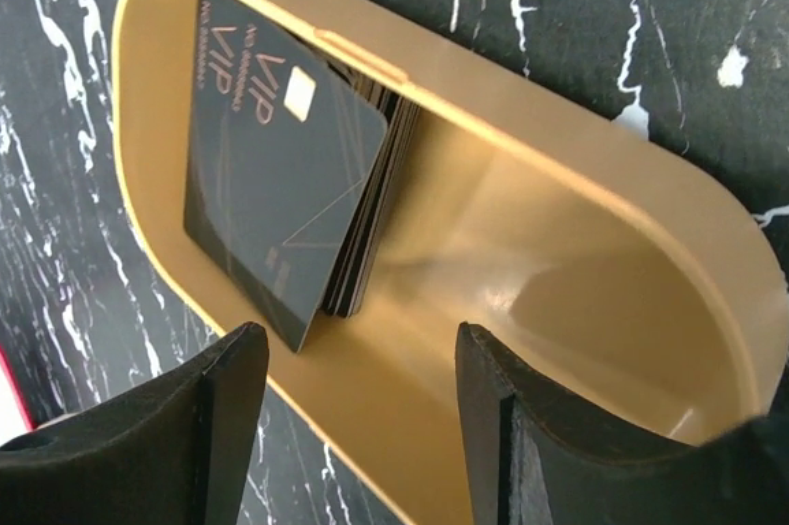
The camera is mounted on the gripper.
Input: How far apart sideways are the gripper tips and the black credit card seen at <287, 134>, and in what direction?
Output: left 1.8 centimetres
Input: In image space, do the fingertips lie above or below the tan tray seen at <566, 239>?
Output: below
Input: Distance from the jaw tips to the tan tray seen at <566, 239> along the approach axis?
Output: 1.5 centimetres
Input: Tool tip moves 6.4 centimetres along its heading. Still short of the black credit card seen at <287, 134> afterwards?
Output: no
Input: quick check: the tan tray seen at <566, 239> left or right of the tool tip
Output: right
